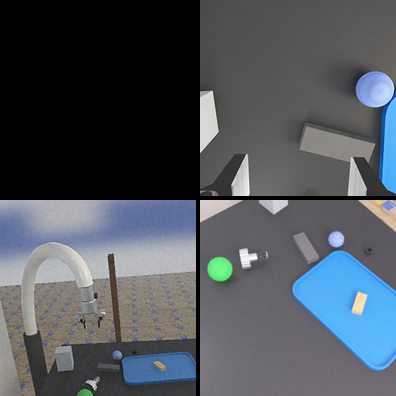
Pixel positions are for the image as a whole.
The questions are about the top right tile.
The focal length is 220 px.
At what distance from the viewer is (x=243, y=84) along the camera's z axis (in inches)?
10.34

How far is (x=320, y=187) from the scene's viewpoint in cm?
29.6

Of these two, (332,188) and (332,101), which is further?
(332,188)

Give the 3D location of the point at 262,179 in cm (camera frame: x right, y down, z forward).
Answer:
(-4.7, 10.8, 29.1)

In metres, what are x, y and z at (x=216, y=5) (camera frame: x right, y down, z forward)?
(-0.090, -0.102, 0.242)

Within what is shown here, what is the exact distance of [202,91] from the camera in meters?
0.260

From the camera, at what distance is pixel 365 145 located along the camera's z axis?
0.875ft

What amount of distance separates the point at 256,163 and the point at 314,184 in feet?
0.267

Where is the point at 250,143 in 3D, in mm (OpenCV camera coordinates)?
(-61, 59, 280)

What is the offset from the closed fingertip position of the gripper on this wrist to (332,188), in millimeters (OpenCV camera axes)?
(45, 83, 189)

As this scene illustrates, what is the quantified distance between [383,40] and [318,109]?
109 mm

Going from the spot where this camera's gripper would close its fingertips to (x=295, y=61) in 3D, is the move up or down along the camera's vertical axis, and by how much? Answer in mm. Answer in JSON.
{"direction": "up", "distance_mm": 80}

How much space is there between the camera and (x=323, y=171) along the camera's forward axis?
11.45 inches

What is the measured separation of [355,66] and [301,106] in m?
0.079

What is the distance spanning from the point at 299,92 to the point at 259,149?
0.296 ft

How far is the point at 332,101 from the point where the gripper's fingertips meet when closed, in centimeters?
17.1

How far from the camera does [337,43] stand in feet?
0.835

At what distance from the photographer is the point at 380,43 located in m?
0.256

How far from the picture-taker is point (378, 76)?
0.232 metres

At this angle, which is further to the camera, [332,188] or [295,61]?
[332,188]

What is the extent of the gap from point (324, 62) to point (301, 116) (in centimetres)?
7.1

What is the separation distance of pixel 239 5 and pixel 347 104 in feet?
0.558

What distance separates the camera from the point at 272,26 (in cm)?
24.9
